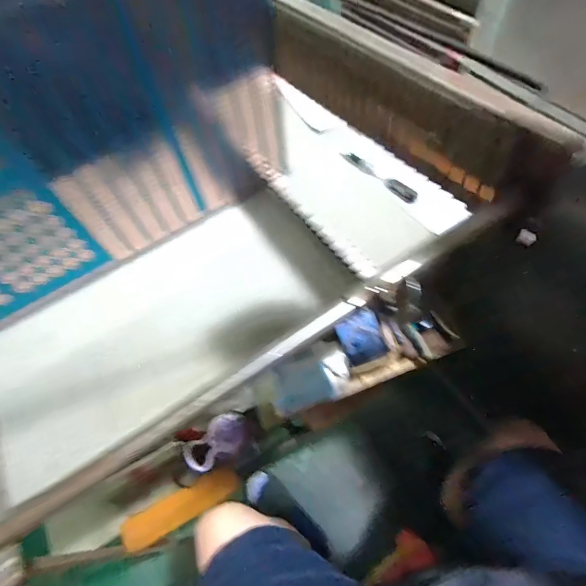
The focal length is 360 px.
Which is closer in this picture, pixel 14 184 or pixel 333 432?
pixel 14 184

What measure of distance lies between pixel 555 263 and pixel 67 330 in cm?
69.3

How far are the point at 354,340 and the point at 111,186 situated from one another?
411 mm

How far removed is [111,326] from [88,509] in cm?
53.7

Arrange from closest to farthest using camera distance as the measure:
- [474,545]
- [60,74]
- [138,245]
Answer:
[60,74] → [138,245] → [474,545]

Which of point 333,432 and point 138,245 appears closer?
point 138,245

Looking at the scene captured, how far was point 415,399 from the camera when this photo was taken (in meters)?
0.89

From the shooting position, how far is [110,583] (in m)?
0.91

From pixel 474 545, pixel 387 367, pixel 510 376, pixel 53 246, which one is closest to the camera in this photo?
pixel 53 246

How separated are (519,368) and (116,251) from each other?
720mm

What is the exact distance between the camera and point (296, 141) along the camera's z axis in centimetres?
59.0

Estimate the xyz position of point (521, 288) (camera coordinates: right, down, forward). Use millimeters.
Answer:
(399, -7, 626)

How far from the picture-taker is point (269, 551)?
54.9 centimetres

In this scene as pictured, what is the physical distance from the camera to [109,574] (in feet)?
3.00

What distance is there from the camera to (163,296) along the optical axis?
481 millimetres

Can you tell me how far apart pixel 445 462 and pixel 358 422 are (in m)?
0.23

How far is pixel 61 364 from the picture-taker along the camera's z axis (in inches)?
16.47

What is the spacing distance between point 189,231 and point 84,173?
0.510ft

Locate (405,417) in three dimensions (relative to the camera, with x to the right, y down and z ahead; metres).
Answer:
(0.286, 0.316, 0.906)

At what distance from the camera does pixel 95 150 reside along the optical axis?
0.37 meters

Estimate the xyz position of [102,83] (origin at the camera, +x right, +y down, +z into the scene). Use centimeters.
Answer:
(-18.6, -20.5, 35.0)

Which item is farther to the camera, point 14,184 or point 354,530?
point 354,530

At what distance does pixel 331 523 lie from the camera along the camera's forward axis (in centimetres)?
93.6
